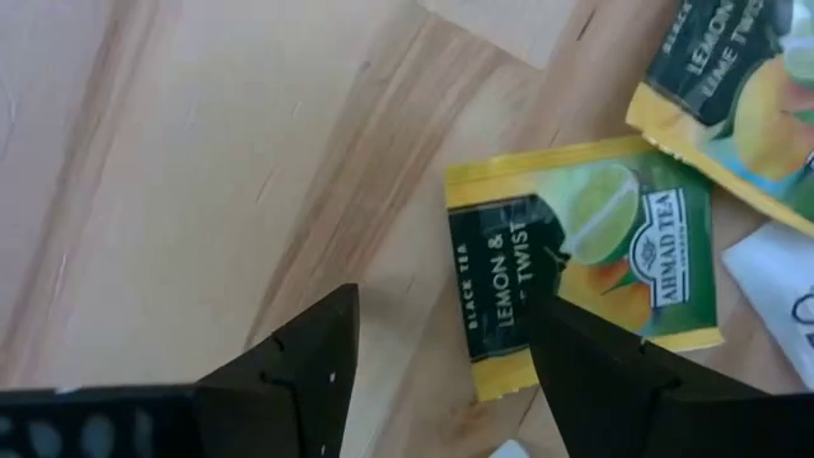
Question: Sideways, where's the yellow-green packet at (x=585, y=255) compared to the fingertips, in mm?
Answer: Right: 40 mm.

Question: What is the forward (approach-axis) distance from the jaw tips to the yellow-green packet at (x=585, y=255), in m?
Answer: ~0.013 m.

